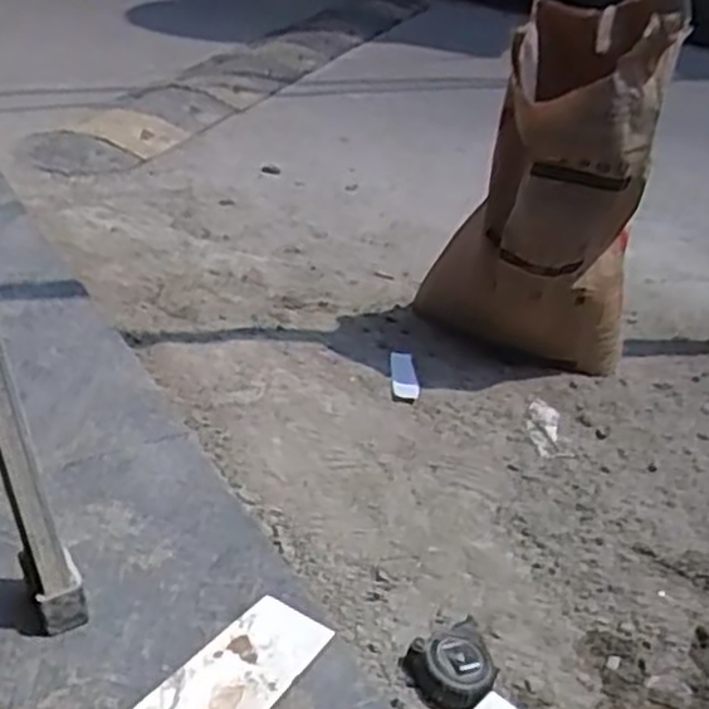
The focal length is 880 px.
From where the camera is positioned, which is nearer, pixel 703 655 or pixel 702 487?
pixel 703 655

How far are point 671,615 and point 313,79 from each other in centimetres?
231.1

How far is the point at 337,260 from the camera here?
1.755m

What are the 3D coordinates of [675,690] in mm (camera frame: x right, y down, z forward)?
(306, 320, 811)

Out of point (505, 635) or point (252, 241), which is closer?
point (505, 635)

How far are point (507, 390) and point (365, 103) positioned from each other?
1.562 metres

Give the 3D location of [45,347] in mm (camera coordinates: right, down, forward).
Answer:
(-385, -8, 1121)

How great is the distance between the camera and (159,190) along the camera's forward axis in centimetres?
212.6

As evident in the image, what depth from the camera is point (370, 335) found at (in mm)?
1451

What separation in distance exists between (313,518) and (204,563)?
0.159 m

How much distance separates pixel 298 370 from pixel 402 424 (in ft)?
0.584

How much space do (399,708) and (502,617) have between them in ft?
0.644

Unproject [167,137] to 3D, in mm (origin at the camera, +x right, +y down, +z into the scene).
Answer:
(-512, -595, 2489)

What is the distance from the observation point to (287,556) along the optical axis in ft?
2.861

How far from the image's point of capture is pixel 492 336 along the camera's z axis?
1.426 meters

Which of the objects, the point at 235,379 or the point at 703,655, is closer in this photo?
the point at 703,655

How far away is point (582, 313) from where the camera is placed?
4.313 feet

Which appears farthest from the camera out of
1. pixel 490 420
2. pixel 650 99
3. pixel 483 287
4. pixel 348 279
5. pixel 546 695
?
pixel 348 279

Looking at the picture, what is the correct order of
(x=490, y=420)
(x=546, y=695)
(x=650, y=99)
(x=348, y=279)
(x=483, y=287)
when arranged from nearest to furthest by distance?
1. (x=546, y=695)
2. (x=650, y=99)
3. (x=490, y=420)
4. (x=483, y=287)
5. (x=348, y=279)

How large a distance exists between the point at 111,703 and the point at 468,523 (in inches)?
17.91

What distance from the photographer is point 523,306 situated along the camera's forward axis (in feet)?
4.380

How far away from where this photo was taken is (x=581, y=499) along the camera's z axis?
3.643 ft

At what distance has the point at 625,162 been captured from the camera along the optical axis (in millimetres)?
1134
